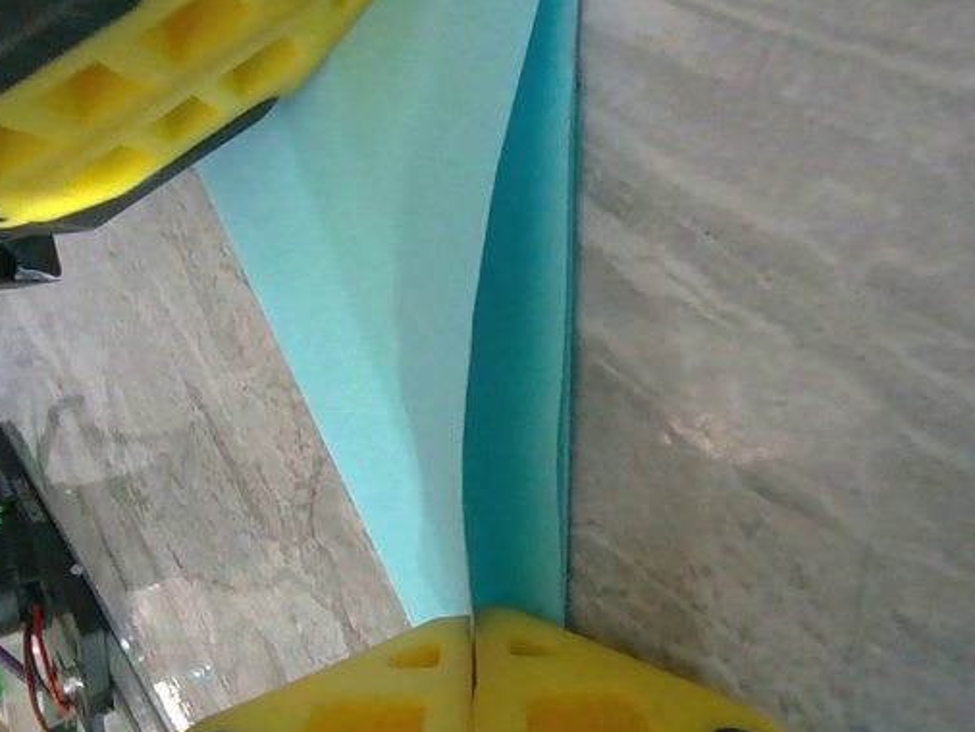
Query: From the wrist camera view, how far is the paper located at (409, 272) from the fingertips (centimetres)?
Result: 4.8 centimetres
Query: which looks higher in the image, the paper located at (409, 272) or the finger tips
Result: the paper located at (409, 272)
